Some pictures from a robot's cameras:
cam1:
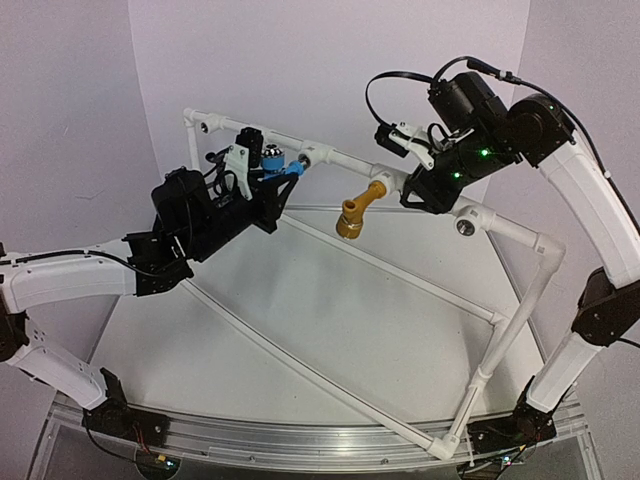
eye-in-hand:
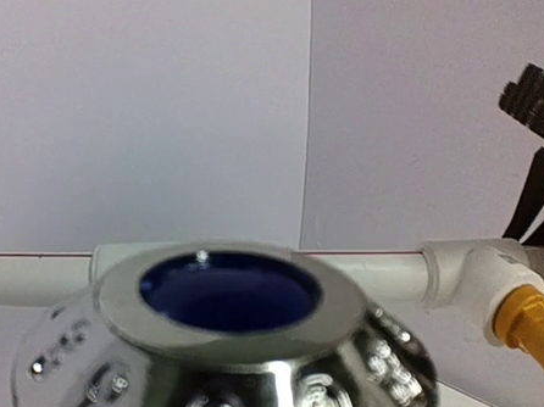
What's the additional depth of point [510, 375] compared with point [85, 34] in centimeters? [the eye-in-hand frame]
10.8
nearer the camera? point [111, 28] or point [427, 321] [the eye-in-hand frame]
point [111, 28]
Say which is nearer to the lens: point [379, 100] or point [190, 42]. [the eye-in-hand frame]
point [190, 42]
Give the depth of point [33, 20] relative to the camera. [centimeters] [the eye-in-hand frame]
44.4
